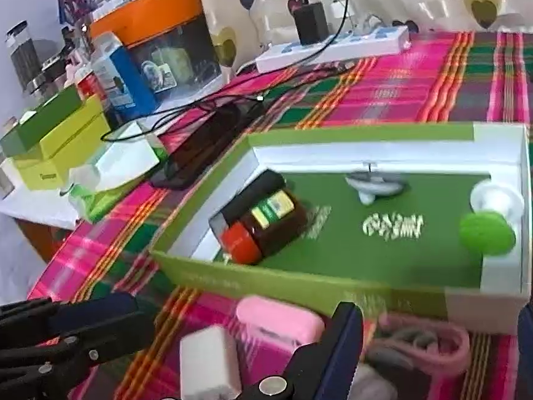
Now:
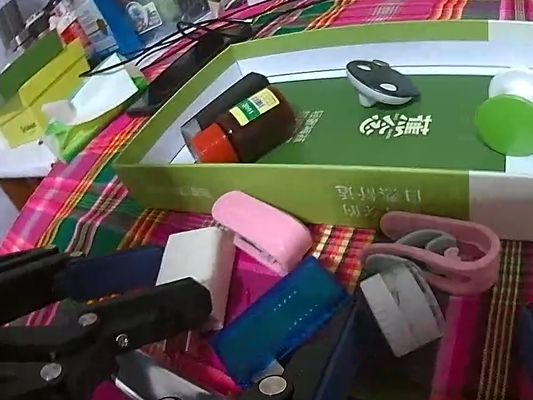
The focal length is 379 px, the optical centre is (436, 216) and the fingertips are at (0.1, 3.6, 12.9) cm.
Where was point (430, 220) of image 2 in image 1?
[416, 321]
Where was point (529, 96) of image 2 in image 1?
[503, 209]
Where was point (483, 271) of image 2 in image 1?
[456, 362]
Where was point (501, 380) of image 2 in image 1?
out of view
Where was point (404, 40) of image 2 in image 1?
[401, 140]
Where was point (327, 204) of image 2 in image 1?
[336, 298]
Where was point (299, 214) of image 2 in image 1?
[314, 307]
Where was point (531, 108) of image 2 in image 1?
[503, 222]
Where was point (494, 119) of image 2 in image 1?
[472, 231]
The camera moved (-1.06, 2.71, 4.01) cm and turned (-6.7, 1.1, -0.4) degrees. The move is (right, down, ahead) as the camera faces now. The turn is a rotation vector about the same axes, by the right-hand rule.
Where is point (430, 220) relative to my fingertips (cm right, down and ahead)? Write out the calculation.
Match in image 1: (416, 321)
Lens distortion: small
Corrected for the turn = (416, 321) rotated by (6.7, -1.1, 0.4) degrees = (409, 275)
Parallax in y = 275 - 220 = 55 px
Pixels from centre = 275 - 216 = 59 px
Depth = (focal length * move down - pixels from centre * move ahead) / parallax = (379 * 2.71 - 59 * 4.01) / 55 = (1027.09 - 236.59) / 55 = 790.5 / 55 = 14.4 cm
Right of the camera = (x - centre x) * depth / focal length = (430 - 436) * 14.4 / 379 = -0.2 cm
Down from the camera = (y - centre y) * depth / focal length = (220 - 216) * 14.4 / 379 = 0.2 cm
Offset = (right, down, depth) - fingertips = (-0.2, 0.2, 14.4) - (0.1, 3.6, 12.9) = (-0.3, -3.4, 1.5) cm
Between the fingers? no
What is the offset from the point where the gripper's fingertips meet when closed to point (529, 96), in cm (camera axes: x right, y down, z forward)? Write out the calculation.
Match in image 1: (503, 209)
Lens distortion: too large to triangulate
Estimated depth ~ 17.0 cm
Right of the camera ~ 4.4 cm
Down from the camera ~ -5.7 cm
Offset = (right, down, depth) - fingertips = (4.4, -5.7, 17.0) - (0.1, 3.6, 12.9) = (4.3, -9.3, 4.1) cm
Between the fingers? no
